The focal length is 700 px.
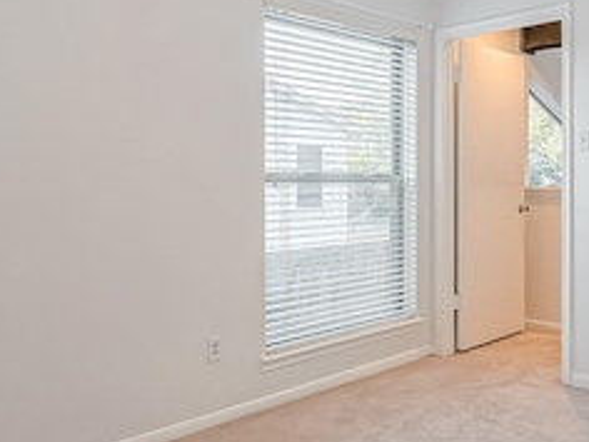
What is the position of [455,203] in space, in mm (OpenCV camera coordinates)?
(1049, -121, 4430)

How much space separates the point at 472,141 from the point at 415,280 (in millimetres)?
1001

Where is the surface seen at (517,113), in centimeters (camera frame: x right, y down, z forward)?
(161, -78, 485)

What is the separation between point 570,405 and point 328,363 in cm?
126

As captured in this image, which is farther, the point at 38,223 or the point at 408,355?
the point at 408,355

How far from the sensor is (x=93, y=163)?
285cm

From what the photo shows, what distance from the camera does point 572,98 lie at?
12.1ft

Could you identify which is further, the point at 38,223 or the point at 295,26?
the point at 295,26

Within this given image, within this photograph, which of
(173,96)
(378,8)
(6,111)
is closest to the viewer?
(6,111)

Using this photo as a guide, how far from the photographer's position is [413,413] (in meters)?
3.39

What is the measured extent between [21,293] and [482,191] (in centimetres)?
301

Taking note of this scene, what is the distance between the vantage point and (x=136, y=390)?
303 centimetres

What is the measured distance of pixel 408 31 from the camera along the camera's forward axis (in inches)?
165

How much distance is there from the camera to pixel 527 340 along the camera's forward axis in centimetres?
484

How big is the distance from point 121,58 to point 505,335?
3321 millimetres

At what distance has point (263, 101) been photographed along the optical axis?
343 cm

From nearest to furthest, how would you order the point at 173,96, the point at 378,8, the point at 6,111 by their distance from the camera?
the point at 6,111
the point at 173,96
the point at 378,8

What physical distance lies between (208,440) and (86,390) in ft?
1.92

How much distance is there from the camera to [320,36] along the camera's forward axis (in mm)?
3713

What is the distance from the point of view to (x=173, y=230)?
3.12 meters

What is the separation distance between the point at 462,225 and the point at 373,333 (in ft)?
3.18

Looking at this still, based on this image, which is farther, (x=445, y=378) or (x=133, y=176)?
(x=445, y=378)

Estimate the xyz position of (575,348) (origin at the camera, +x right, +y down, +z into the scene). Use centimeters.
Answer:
(155, 69, 378)
